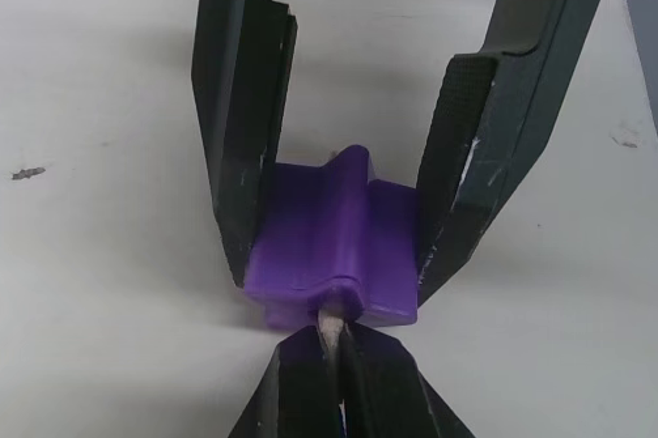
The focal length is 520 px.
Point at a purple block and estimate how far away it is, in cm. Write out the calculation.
Position in the image: (334, 245)
Opposite edges: (257, 238), (413, 235)
Apparent span = √((413 - 257)² + (238 - 235)²) = 156 px
Actual span ≈ 2.8 cm
Depth = focal length × actual span / apparent span = 520 × 2.8 / 156 = 9.3 cm
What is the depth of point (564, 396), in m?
0.103
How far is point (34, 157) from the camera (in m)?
0.120
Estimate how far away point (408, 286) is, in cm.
9.1
